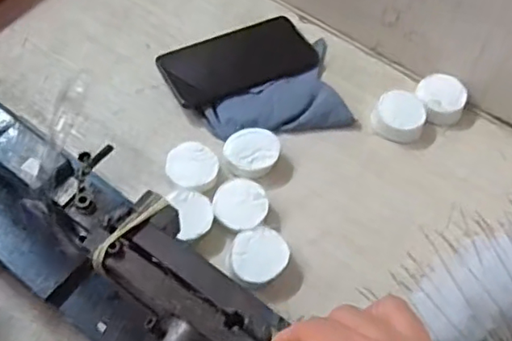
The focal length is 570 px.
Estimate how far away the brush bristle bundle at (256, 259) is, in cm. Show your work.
Edges: (229, 256), (290, 256)
Physical span ~ 5.1 cm
Apparent span = 290 - 229 = 61 px
Distance = focal length * physical span / apparent span = 570 * 5.1 / 61 = 47.7 cm
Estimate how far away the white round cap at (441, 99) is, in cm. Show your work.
Edges: (441, 73), (441, 126)
Physical span ~ 5.3 cm
Apparent span = 126 - 73 = 53 px
Distance = focal length * physical span / apparent span = 570 * 5.3 / 53 = 57.0 cm
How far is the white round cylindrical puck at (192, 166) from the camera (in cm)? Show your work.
Edges: (164, 167), (219, 167)
Physical span ~ 5.0 cm
Apparent span = 219 - 164 = 55 px
Distance = focal length * physical span / apparent span = 570 * 5.0 / 55 = 51.8 cm
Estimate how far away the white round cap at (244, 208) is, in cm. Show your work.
Edges: (212, 204), (269, 204)
Physical span ~ 5.0 cm
Apparent span = 269 - 212 = 57 px
Distance = focal length * physical span / apparent span = 570 * 5.0 / 57 = 50.0 cm
